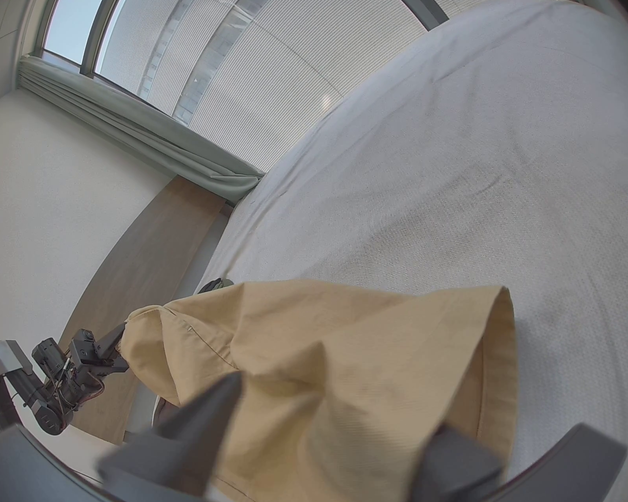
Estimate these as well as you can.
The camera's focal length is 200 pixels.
How far does the surface at (359, 213) sit from the surface at (148, 314)? A rough figure will do.

341 mm

Is it the case that the surface at (418, 143) is closer to the camera than the surface at (363, 151)?

Yes

Which of the surface at (151, 200) and the surface at (359, 213) is the camera farther from?

The surface at (151, 200)

Estimate the camera's range to the surface at (148, 314). A rough figure will do.

244 mm

So how far is the surface at (401, 145) from the surface at (418, 143)? A rough figure will do.

32 mm

Is the surface at (401, 145) or is the surface at (442, 130) the farther one from the camera?

The surface at (401, 145)

